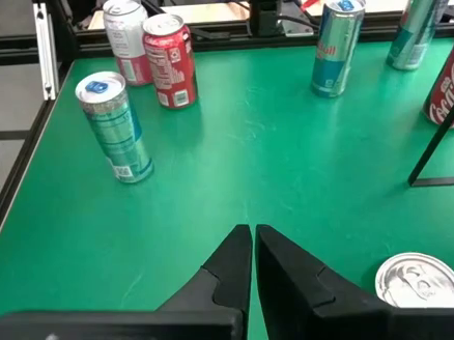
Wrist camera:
Q: To close the gap between the pink-and-white can near (122, 36) and the blue-tabbed can near (333, 53) by moving only the pink-and-white can near (122, 36), which way should the arm slide it in the image, right or left?
A: Right.
Q: To tow the pink-and-white can near (122, 36) further from the centre of the photo, which side of it should the rope be tied to, left or right?
A: Left.
Q: Suppose you stand behind the camera facing the same way. Which shoulder, right or left, is the green Sprite can near (102, 87) farther from?
A: Right.
